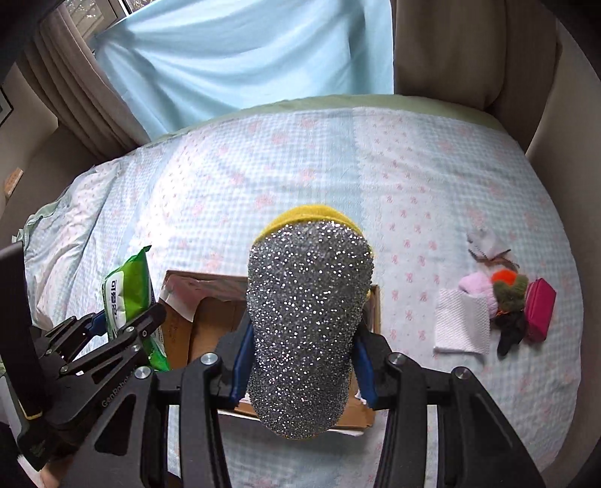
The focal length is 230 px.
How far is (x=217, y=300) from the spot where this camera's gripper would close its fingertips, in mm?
301

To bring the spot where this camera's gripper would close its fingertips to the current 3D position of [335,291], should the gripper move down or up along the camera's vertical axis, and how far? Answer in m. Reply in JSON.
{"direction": "up", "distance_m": 0.024}

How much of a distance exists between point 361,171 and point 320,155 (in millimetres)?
108

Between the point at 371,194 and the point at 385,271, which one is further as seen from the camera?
the point at 371,194

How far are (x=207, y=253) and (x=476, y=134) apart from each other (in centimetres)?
75.2

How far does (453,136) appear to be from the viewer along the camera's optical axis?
0.441 metres

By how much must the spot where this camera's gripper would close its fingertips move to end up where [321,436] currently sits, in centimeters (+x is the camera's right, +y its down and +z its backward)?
(2.9, 23.1, -13.7)

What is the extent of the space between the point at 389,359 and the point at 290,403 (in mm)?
47

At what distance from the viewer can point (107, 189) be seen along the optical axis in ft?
2.298

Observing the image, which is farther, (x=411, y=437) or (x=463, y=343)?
(x=463, y=343)

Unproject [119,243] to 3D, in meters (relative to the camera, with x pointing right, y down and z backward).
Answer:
(-0.553, -0.043, -0.543)

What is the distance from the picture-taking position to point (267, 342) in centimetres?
8.9

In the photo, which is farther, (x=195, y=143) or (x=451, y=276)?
(x=195, y=143)

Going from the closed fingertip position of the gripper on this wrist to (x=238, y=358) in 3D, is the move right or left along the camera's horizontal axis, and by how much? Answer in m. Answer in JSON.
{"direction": "left", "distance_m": 0.025}

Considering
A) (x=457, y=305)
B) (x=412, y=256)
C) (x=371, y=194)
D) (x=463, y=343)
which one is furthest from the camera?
(x=371, y=194)

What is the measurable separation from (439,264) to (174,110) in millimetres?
1284

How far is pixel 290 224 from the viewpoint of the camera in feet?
0.293

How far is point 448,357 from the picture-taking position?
0.278 m

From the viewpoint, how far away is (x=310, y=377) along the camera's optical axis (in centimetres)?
8.6

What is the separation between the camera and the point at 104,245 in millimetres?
564

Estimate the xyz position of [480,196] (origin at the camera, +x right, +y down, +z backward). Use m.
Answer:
(0.378, -0.128, -0.365)

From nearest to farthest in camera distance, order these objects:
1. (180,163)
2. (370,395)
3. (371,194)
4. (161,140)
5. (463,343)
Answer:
(370,395), (463,343), (371,194), (180,163), (161,140)

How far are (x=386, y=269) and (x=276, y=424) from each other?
1.040 feet

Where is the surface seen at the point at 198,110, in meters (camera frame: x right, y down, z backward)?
(-0.505, -0.721, -0.886)

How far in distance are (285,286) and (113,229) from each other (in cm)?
80.7

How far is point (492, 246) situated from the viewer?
305 mm

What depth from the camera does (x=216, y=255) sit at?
440mm
